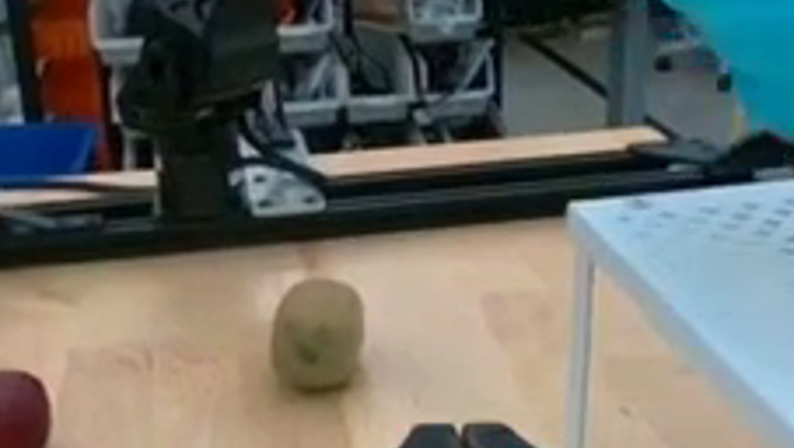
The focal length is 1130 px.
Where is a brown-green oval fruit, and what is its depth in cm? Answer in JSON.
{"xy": [320, 309], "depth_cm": 56.7}
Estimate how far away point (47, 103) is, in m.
2.770
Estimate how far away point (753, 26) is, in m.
0.281
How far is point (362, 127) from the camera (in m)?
2.475
